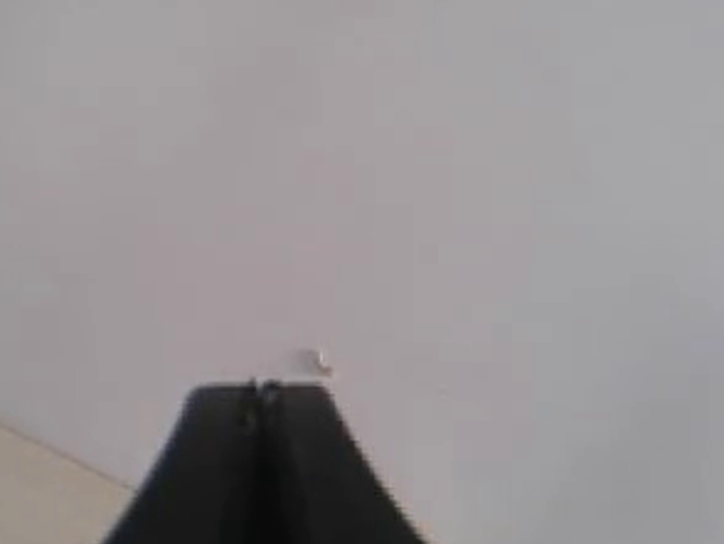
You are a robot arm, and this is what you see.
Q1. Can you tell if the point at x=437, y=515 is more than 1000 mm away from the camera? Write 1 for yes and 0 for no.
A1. 0

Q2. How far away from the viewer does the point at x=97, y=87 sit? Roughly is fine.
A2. 621 mm

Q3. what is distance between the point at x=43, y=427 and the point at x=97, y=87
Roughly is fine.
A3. 209 mm

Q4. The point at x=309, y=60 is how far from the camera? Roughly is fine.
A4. 615 mm

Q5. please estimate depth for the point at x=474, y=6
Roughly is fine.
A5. 604 mm

